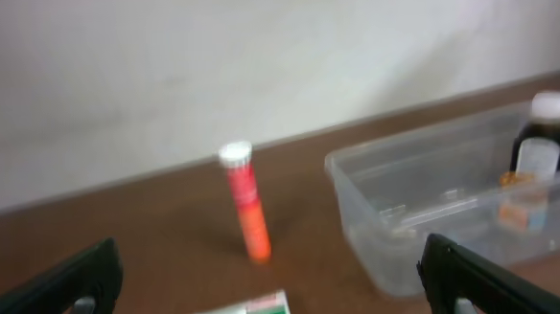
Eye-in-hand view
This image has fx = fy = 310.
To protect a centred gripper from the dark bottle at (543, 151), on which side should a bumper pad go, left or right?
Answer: right
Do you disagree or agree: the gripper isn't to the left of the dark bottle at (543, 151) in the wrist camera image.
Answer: disagree
